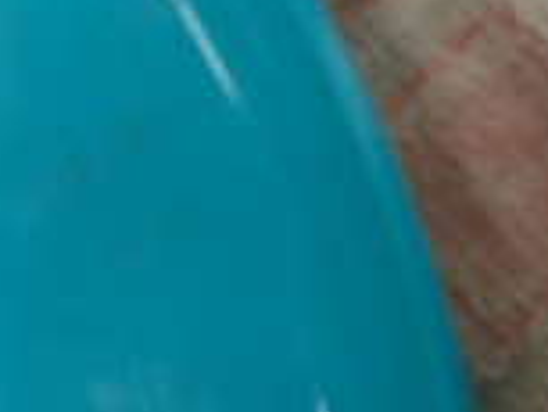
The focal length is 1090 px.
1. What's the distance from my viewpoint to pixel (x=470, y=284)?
2.9in
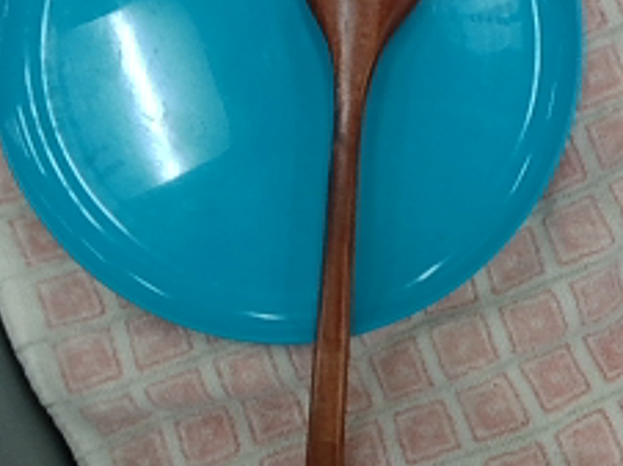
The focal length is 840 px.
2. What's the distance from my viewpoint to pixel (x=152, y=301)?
10.2in
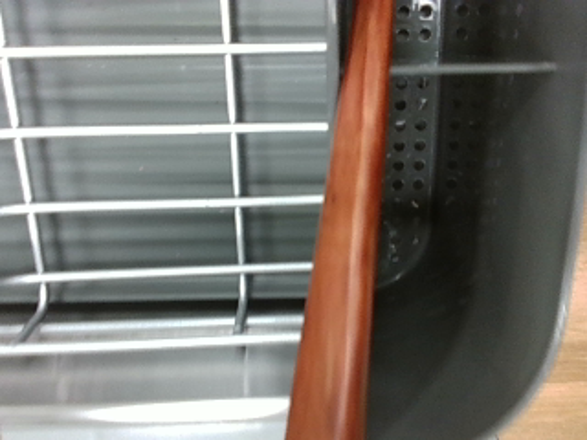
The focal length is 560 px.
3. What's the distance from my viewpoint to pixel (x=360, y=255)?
3.9in
